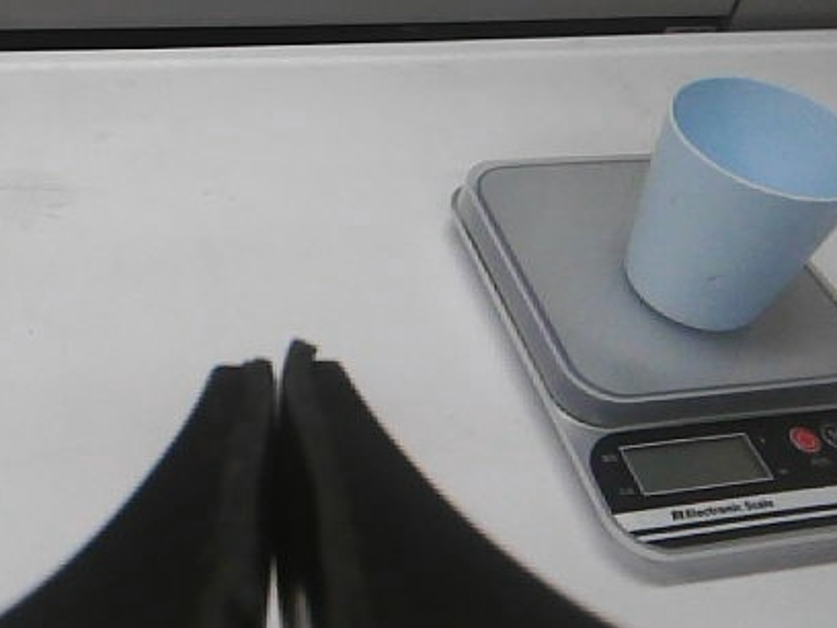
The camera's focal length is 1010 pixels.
**Is the cup less wide than 2 inches?**
no

**Looking through the camera, how would the cup seen at (x=716, y=232) have to move, left/right, up/down and forward/back, to end up at the scale seen at (x=735, y=446)? [inches]**
0.6 to the right, 3.2 down, 0.7 forward

